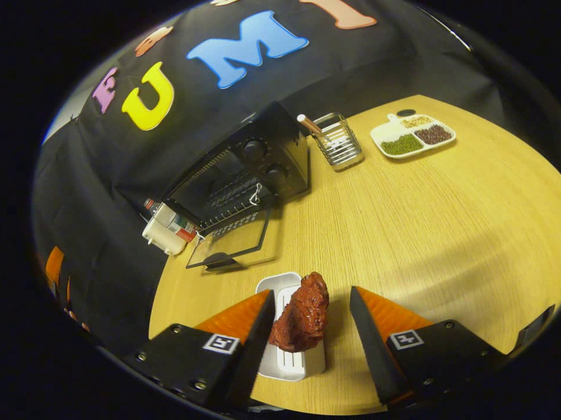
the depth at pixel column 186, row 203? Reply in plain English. Maybe 42.7 centimeters.
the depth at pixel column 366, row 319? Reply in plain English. Maybe 8.9 centimeters.
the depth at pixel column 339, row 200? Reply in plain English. Maybe 29.0 centimeters.
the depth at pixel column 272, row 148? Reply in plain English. Maybe 29.5 centimeters.
